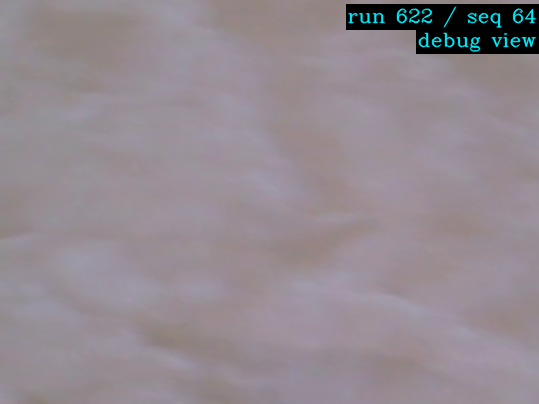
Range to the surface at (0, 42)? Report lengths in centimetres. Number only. 28.5
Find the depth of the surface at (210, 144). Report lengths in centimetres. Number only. 26.5
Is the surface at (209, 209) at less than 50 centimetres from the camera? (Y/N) Y.
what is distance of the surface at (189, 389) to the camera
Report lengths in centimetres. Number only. 22.6
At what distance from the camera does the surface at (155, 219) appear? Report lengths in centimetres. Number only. 25.2
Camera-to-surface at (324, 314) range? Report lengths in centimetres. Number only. 23.7
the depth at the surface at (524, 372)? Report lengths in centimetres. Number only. 22.6
